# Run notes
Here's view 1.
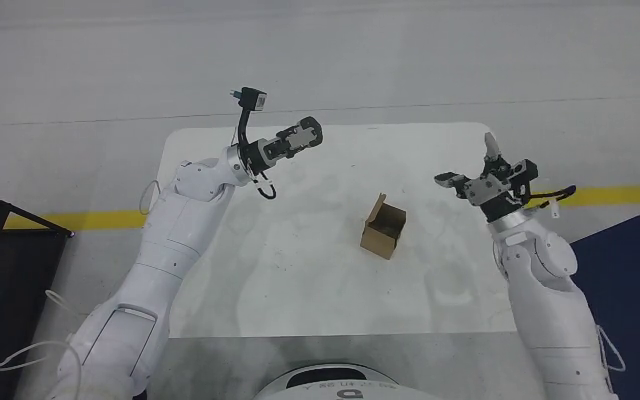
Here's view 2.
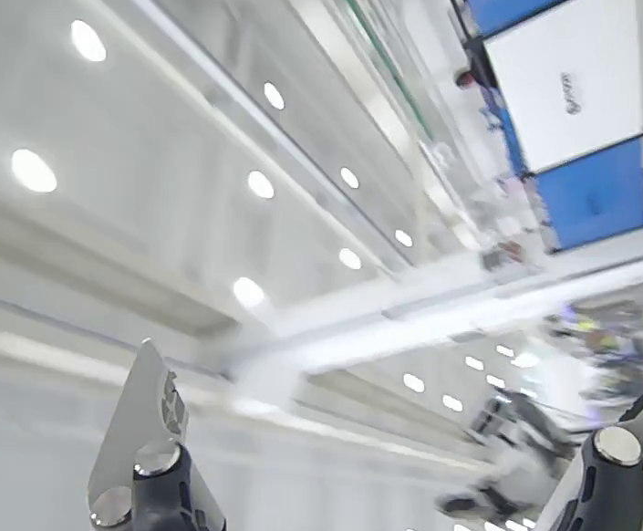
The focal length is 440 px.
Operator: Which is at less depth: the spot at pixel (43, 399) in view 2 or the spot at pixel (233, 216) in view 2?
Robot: the spot at pixel (43, 399) in view 2
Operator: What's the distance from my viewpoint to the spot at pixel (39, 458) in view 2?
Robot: 3.36 meters
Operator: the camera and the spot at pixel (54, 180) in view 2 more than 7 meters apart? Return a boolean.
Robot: false
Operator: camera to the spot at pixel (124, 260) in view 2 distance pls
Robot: 3.91 meters
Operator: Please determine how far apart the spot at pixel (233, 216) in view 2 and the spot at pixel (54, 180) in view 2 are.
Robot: 1.51 meters
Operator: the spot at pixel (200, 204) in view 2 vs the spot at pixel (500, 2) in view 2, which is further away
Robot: the spot at pixel (200, 204) in view 2
